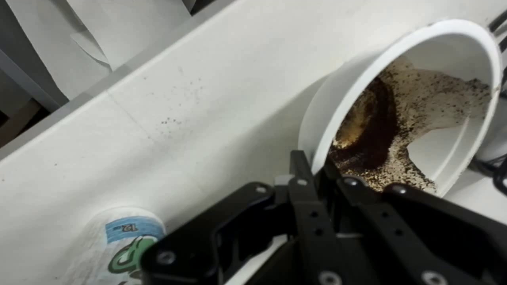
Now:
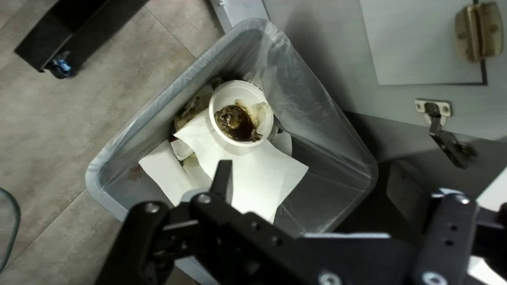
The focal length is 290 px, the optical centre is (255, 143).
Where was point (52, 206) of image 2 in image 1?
out of view
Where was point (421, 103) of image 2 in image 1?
out of view
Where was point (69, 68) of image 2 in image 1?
out of view
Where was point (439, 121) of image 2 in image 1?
out of view
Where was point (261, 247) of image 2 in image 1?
on the gripper
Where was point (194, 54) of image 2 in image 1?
out of view
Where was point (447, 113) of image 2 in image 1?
out of view
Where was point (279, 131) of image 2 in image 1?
out of view
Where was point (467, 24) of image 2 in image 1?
out of view
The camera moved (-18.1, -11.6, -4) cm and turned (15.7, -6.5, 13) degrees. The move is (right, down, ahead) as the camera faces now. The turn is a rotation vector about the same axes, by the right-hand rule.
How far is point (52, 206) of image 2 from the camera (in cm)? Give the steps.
Match in image 1: out of view, so can't triangulate
Estimated depth: about 94.7 cm
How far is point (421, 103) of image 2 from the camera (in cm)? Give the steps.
Match in image 1: out of view, so can't triangulate
Estimated depth: about 39.6 cm
